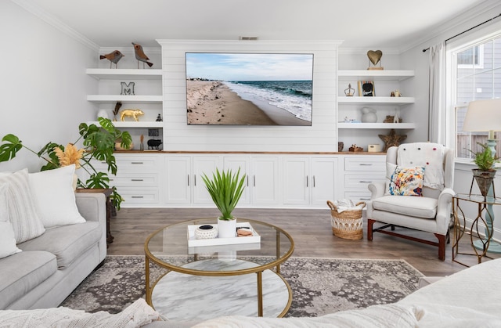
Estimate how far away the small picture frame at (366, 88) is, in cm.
503.1
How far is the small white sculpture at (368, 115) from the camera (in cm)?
506.2
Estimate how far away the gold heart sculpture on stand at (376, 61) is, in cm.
487.5
